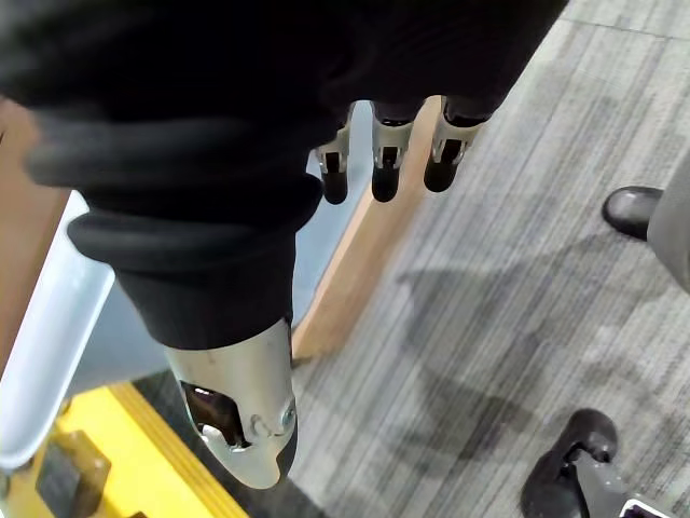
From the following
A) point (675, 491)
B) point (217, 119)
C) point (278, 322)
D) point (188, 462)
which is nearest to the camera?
point (217, 119)

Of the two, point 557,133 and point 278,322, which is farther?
point 557,133

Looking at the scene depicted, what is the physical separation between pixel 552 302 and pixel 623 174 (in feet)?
0.686

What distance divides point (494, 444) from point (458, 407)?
7.1 cm

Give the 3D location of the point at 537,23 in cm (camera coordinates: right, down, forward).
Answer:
(4.3, -5.2, 6.9)

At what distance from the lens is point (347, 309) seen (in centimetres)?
57.6

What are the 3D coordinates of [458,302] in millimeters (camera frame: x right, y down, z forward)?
(204, 53, 546)

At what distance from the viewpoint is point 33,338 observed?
0.148 m

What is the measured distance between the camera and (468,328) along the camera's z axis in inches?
21.18

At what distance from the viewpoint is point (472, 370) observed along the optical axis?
53.1 cm

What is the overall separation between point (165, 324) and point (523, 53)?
0.099m

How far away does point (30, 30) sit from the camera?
0.133 feet

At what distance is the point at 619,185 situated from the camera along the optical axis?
1.557 ft

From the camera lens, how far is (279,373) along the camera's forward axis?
0.083 metres

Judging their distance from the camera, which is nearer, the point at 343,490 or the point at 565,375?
the point at 565,375

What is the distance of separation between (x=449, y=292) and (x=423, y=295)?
0.042 metres

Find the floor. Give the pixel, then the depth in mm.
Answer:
(518, 270), 517 mm

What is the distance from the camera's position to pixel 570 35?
1.688ft
